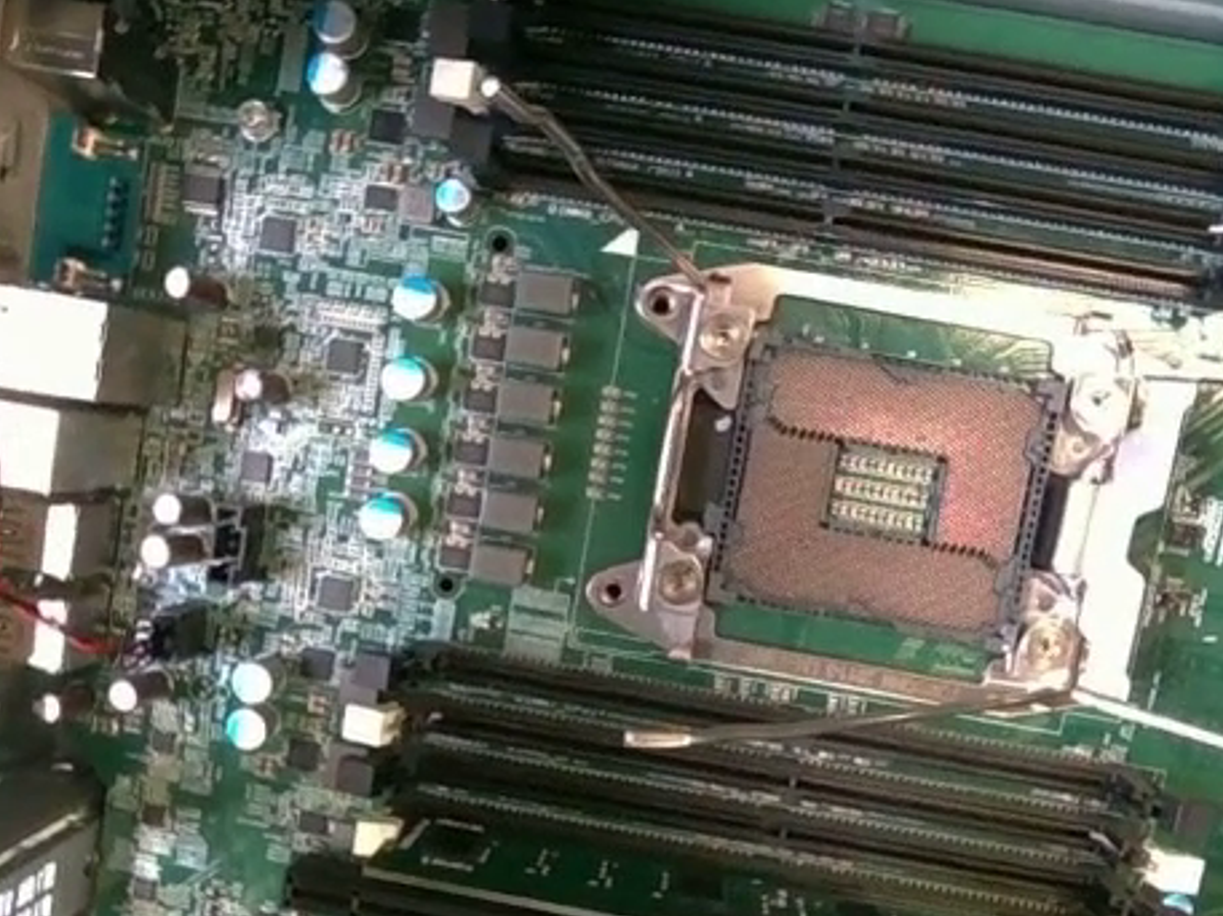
Query: What distance separates the CPU socket located at (892,515) from the camera?
A) 11.7 cm B) 34.7 cm C) 20.1 cm
Result: C
Query: Does the CPU socket located at (892,515) measure less than 6 cm from side to side?
A) No B) Yes
Result: A
